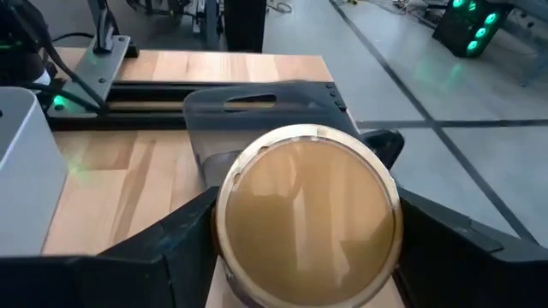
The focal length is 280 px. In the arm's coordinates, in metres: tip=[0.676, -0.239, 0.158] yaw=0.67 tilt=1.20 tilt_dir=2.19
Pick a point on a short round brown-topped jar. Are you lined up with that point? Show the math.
Short round brown-topped jar: pixel (306, 224)
Going straight down, the gripper lands at: (301, 202)
Offset right in the image ≈ -0.004 m
Offset up in the image ≈ -0.021 m
Image right, in the arm's axes = (cos(yaw), sin(yaw)) = (cos(0.67), sin(0.67)) = (0.784, 0.621)
Image up, in the arm's axes = (-sin(yaw), cos(yaw)) = (-0.621, 0.784)
Move = offset right × image right + offset up × image up = -0.004 × (0.784, 0.621) + (-0.021) × (-0.621, 0.784) = (0.010, -0.019) m
New position = tip + move = (0.676, -0.239) + (0.010, -0.019) = (0.686, -0.258) m
Length of the move = √(0.010² + (-0.019)²) = 0.021 m
Lined up (within 0.02 m)? 0.021 ≥ 0.02, so no
